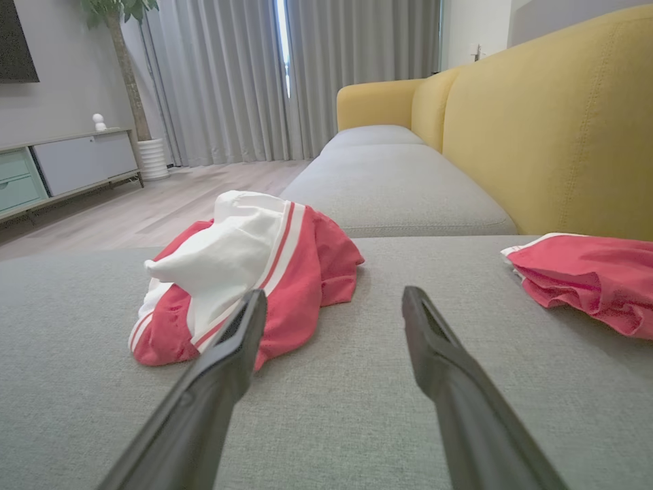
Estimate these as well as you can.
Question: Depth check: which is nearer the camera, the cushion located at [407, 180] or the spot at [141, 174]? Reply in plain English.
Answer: Checking the cushion located at [407, 180] against the spot at [141, 174], the one with less depth is the cushion located at [407, 180].

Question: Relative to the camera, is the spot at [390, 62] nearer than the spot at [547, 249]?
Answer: No.

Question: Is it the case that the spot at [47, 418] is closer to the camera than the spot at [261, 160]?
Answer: Yes.

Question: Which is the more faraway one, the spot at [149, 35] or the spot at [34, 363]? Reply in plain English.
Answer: Out of the spot at [149, 35] and the spot at [34, 363], the one further from the camera is the spot at [149, 35].

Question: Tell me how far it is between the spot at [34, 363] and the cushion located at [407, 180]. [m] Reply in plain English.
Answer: The estimated distance from the cushion located at [407, 180] to the spot at [34, 363] is 0.77 m.

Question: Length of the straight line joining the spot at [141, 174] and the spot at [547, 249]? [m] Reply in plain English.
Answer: The vector from the spot at [141, 174] to the spot at [547, 249] has a length of 3.31 m.

